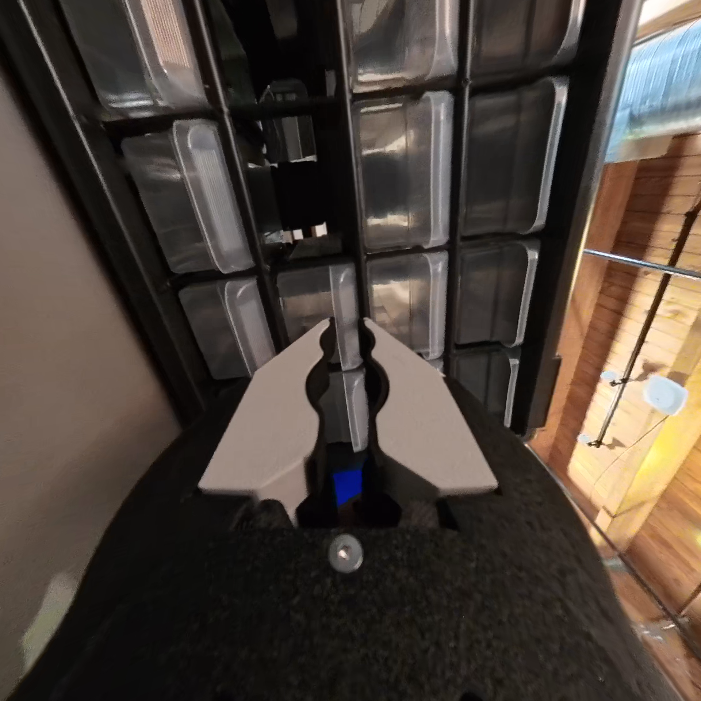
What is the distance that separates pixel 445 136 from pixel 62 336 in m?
0.161

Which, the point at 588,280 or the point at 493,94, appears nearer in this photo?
the point at 493,94

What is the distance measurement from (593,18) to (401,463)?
6.53 inches

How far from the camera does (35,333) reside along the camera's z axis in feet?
0.306

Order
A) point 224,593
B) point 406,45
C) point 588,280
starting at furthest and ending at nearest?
point 588,280
point 406,45
point 224,593

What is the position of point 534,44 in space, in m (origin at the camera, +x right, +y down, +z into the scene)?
(0.068, -0.112, 0.108)

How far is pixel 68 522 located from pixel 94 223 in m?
0.106

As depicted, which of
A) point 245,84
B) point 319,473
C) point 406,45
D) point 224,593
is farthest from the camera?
point 245,84

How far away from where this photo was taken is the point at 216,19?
4.79 inches

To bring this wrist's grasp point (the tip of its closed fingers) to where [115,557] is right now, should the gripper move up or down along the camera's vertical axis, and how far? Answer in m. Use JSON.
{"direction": "down", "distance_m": 0.052}

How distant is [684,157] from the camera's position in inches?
85.89

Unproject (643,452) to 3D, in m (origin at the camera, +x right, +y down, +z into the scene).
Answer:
(2.431, 0.849, 2.437)

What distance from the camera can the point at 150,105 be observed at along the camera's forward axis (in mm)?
107

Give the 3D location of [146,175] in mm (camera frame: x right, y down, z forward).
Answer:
(-82, -71, 119)

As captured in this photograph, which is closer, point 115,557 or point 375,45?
point 115,557

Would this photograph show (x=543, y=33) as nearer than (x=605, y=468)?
Yes

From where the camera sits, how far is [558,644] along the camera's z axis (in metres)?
0.040

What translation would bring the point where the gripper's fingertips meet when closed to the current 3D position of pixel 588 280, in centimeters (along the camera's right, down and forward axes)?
(241.7, -69.0, 283.1)

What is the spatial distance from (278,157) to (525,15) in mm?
136

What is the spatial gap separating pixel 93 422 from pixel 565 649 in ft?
0.470

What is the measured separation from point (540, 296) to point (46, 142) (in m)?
0.219

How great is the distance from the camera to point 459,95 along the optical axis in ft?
0.376

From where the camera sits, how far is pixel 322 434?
7.5 centimetres

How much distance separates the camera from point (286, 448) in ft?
0.236

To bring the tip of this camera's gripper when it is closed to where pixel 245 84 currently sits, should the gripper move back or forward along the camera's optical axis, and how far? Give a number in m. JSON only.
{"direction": "forward", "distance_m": 0.036}

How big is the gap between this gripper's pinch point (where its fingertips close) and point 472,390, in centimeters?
9.1

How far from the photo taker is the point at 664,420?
2.237 meters
